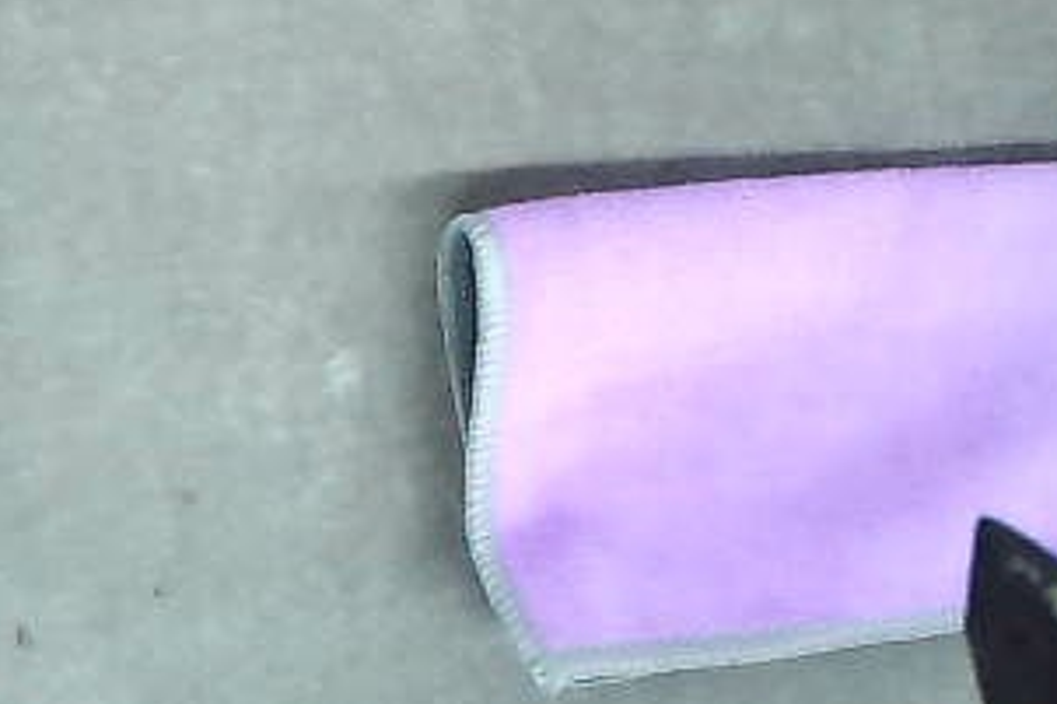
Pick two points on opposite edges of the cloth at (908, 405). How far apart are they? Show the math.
Physical span ≈ 11.6 cm
Edge pixels: (883, 171), (934, 634)
Span in the image = √((934 − 883)² + (634 − 171)²) = 466 px
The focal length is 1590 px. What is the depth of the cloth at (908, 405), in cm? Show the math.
Depth = focal length × physical span ÷ span in the image = 1590 × 11.6 ÷ 466 = 39.6 cm
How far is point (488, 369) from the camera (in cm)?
34.2
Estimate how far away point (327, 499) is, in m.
0.353
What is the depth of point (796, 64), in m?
0.401
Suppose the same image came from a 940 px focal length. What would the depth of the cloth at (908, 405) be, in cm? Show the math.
Depth = focal length × physical span ÷ span in the image = 940 × 11.6 ÷ 466 = 23.4 cm
